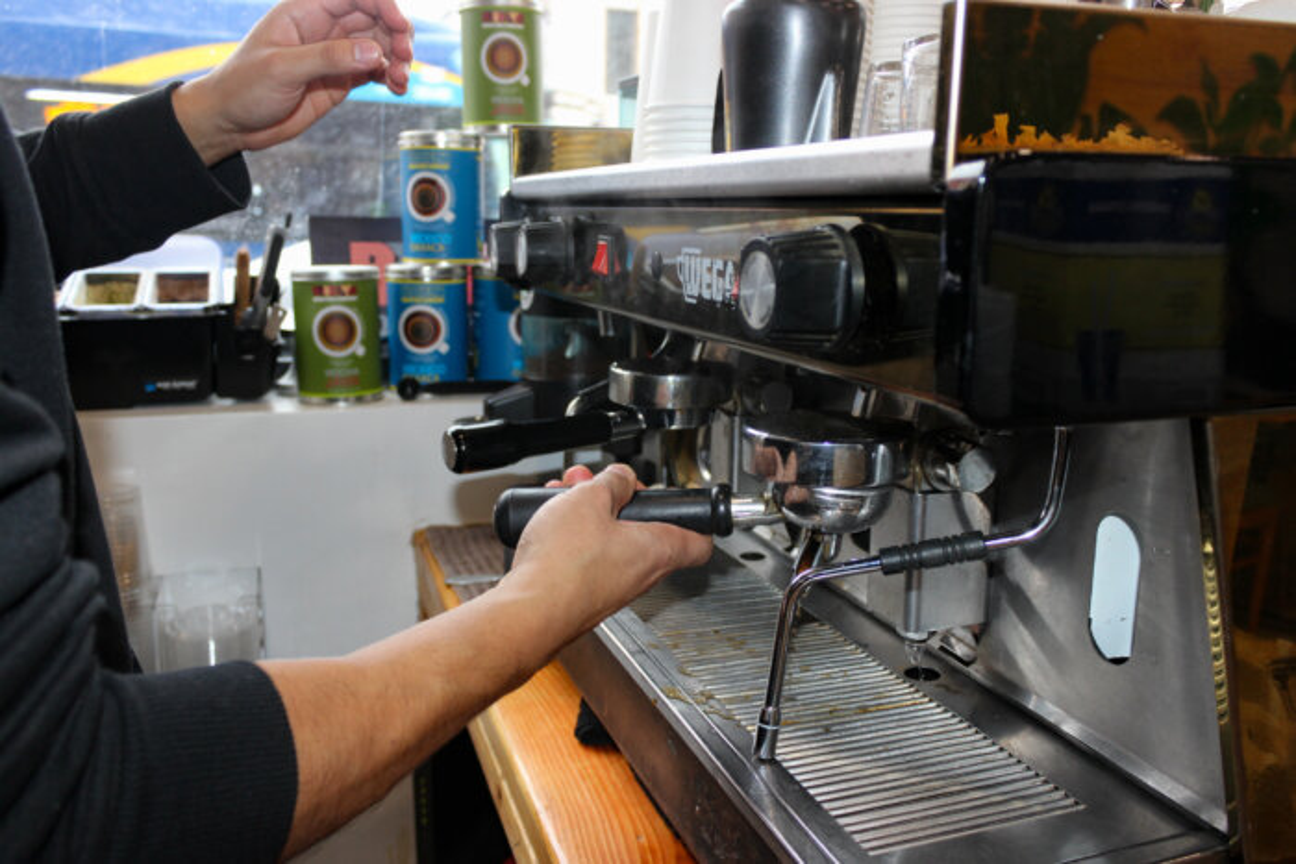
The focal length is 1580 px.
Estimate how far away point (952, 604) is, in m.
1.00
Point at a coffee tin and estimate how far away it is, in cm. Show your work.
Pixel: (337, 333)
Endpoints: (332, 267), (341, 400)
Size in the image = √((341 − 332)² + (400 − 267)²) = 133 px
Physical size ≈ 14.2 cm
Depth = focal length × physical size ÷ size in the image = 1580 × 14.2 ÷ 133 = 168.7 cm
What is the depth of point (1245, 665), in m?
0.83
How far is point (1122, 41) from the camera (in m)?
0.76
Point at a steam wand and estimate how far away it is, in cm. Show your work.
Pixel: (897, 567)
Endpoints: (756, 726), (1067, 463)
Size in the image = √((1067 − 756)² + (726 − 463)²) = 407 px
Physical size ≈ 23.2 cm
Depth = focal length × physical size ÷ size in the image = 1580 × 23.2 ÷ 407 = 90.1 cm
